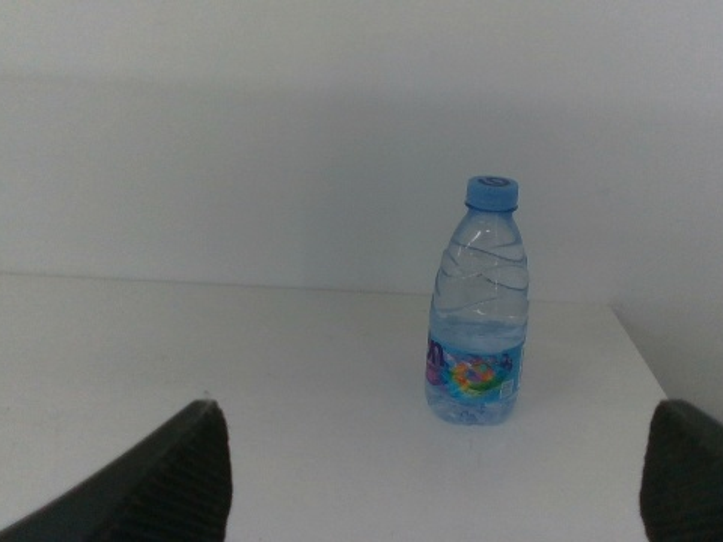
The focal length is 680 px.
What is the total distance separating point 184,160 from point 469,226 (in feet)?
1.000

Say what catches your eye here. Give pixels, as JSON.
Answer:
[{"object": "water bottle", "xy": [476, 307]}]

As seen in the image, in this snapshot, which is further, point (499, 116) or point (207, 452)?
point (499, 116)

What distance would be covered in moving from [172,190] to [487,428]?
355 mm

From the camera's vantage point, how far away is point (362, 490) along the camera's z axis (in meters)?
0.414

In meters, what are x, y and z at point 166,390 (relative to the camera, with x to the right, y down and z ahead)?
(-0.140, 0.086, 0.503)

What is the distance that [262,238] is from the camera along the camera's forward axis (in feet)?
2.127

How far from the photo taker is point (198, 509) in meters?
0.104

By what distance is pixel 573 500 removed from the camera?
16.07 inches

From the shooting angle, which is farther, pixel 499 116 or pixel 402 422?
pixel 499 116

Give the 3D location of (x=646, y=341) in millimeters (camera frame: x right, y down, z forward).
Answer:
(288, 71, 673)

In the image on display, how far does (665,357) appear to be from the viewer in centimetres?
68.0

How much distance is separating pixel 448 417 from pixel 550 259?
241mm

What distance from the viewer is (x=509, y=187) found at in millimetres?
414

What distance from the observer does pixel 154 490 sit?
3.53 inches

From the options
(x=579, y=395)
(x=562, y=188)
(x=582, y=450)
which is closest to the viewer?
(x=582, y=450)

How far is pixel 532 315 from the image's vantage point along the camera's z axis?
63.7 cm

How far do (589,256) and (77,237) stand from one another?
48.2 centimetres
